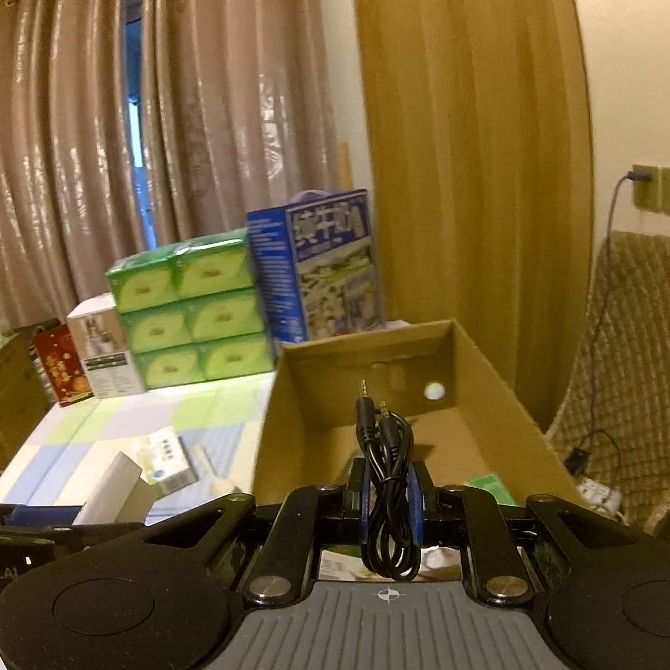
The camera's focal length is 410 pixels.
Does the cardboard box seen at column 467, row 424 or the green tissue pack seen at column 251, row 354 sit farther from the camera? the green tissue pack
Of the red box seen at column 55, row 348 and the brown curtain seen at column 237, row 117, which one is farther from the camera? the brown curtain
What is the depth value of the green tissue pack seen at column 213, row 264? around 58.3 centimetres
